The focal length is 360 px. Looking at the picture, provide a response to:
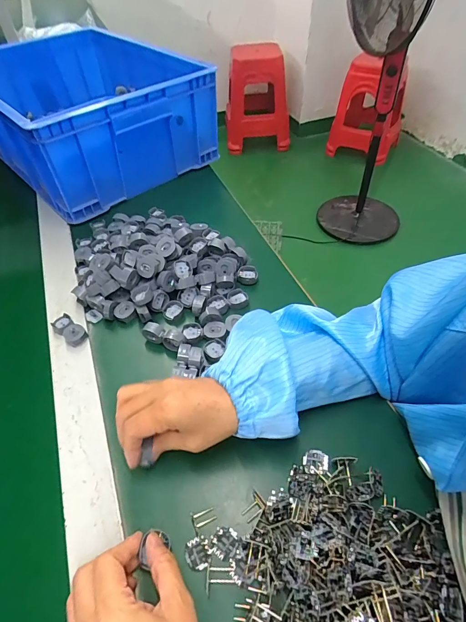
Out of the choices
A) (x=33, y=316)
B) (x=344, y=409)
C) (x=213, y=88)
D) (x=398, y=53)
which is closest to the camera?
(x=344, y=409)

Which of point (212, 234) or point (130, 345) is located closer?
point (130, 345)

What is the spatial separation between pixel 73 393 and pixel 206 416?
19.0 cm

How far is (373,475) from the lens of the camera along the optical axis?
0.332 meters

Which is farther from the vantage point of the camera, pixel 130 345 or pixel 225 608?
pixel 130 345

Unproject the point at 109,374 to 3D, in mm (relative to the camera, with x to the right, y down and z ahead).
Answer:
(-148, 76, 428)

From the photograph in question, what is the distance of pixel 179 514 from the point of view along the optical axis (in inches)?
12.88

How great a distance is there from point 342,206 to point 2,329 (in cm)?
165.3

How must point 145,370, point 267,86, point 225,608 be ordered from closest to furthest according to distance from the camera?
point 225,608
point 145,370
point 267,86

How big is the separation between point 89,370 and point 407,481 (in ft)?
1.188

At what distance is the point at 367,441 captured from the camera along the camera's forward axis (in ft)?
1.210

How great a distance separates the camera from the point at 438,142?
2076 mm

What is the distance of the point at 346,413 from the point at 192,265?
26.9 centimetres

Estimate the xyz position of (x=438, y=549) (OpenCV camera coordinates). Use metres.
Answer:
(0.176, 0.204, 0.304)

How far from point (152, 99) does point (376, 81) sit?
5.993ft

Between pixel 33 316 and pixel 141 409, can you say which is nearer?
pixel 141 409

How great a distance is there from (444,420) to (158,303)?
347mm

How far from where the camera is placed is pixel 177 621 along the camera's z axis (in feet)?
0.792

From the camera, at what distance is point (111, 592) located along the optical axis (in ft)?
0.794

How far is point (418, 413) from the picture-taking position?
0.332 meters

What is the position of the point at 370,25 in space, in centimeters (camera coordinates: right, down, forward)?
(46.3, -96.0, 119.7)

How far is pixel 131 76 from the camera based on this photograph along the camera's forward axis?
0.800 meters

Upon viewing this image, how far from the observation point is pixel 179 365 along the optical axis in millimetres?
410
